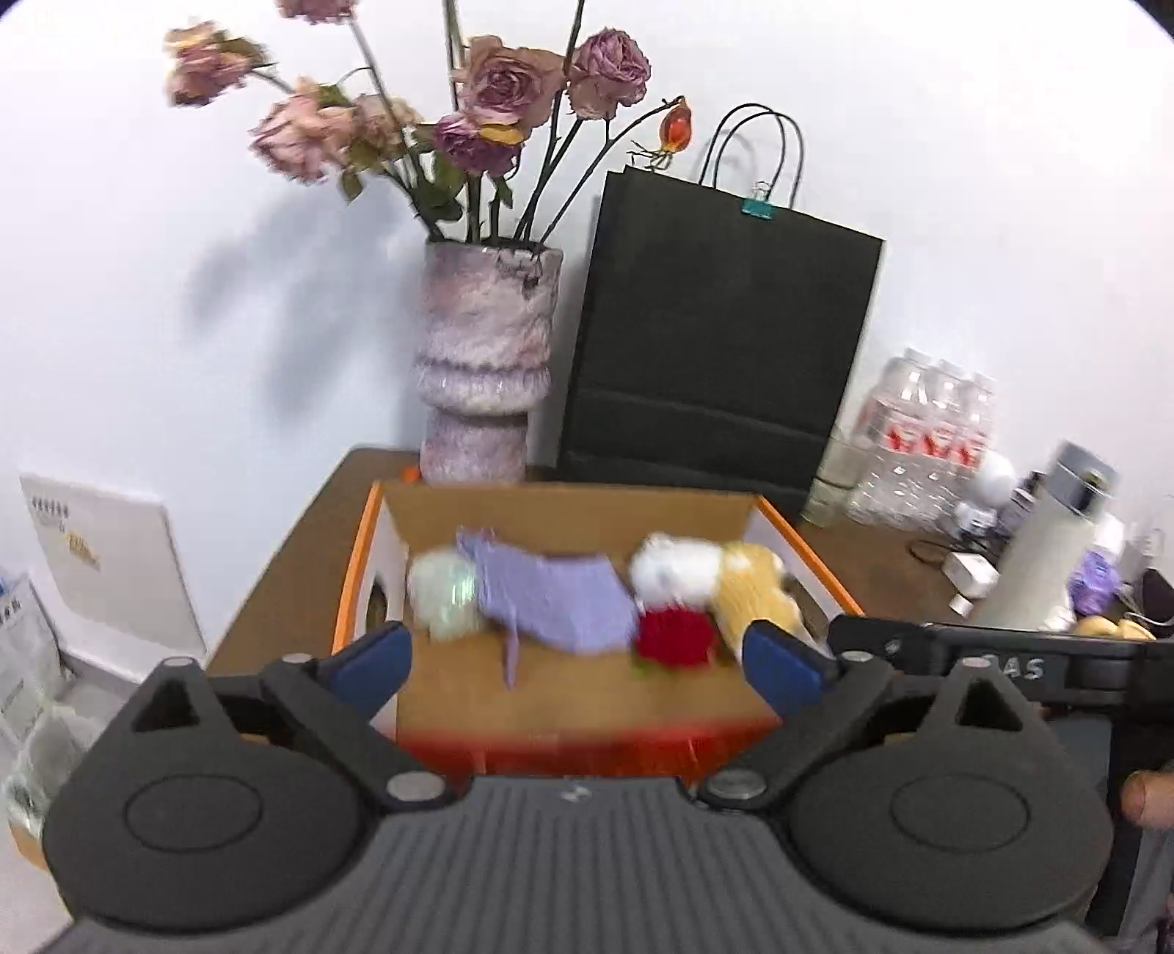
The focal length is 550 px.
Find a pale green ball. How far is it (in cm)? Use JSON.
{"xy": [443, 595], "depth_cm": 33.0}
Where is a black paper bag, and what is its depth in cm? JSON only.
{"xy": [715, 351], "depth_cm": 46.4}
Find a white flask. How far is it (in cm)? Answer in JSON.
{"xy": [1042, 550], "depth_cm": 29.6}
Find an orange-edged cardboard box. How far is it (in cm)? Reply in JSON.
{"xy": [569, 507], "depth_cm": 43.0}
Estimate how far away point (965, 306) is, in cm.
53.1
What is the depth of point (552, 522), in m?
0.43
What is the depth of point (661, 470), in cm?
51.3
